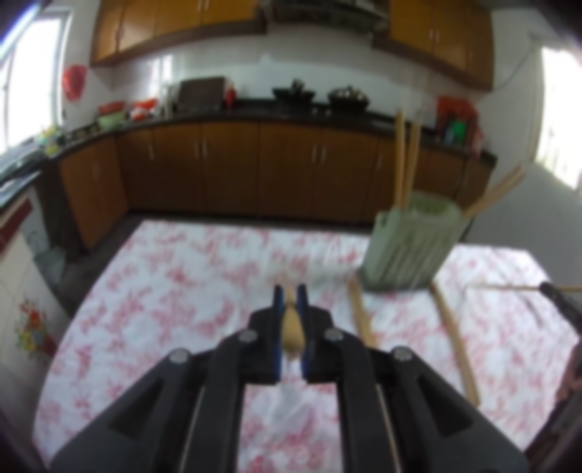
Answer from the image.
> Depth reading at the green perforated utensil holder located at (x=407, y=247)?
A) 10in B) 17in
A
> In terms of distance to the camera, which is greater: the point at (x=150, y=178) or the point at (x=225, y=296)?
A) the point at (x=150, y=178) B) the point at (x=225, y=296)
A
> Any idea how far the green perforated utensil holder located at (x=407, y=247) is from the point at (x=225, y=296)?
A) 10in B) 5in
A
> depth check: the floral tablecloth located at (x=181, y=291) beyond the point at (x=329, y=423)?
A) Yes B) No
A
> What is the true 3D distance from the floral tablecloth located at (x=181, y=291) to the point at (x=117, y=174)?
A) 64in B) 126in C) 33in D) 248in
A
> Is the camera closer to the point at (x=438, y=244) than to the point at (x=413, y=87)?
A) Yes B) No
A
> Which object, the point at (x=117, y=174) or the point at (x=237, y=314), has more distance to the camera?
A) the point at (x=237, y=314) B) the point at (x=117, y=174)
B
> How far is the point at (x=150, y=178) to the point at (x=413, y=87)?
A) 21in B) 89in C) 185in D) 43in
B
